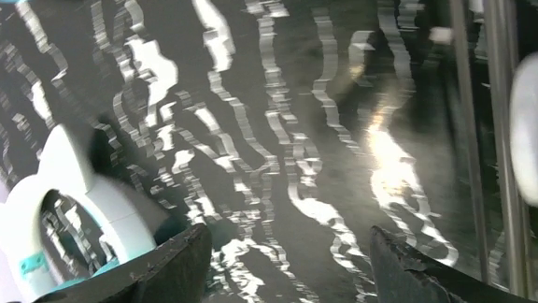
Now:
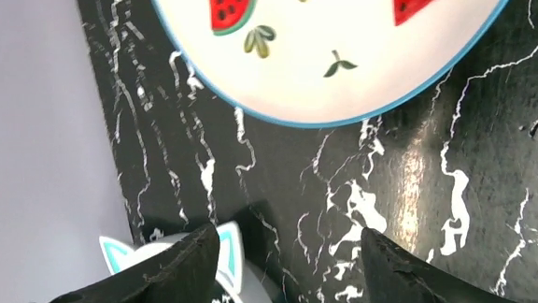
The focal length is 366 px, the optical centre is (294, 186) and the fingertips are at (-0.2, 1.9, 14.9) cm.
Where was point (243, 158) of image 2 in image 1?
[54, 67]
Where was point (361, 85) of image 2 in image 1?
out of view
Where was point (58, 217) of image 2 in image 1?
out of view
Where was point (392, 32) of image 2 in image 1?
out of view
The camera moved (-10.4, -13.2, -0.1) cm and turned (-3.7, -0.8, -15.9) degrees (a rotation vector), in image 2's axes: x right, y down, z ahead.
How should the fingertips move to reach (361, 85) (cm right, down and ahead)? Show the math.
Match in image 1: out of view, so can't triangulate
Depth ≈ 18.8 cm
Right of the camera = (x - centre x) · depth / focal length = (361 - 294) · 18.8 / 366 = 3.4 cm
Down from the camera = (y - centre y) · depth / focal length = (85 - 186) · 18.8 / 366 = -5.2 cm
Offset = (right, down, depth) - fingertips = (3.4, -5.2, 18.8) - (-0.2, 1.9, 14.9) = (3.6, -7.1, 3.9) cm
Between the fingers? no
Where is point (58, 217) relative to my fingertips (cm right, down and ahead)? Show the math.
Match in image 1: out of view, so can't triangulate
Depth ≈ 31.9 cm
Right of the camera ≈ -20.9 cm
Down from the camera ≈ 2.7 cm
Offset = (right, down, depth) - fingertips = (-20.9, 2.7, 31.9) - (-0.2, 1.9, 14.9) = (-20.7, 0.8, 17.0) cm
Between the fingers? no
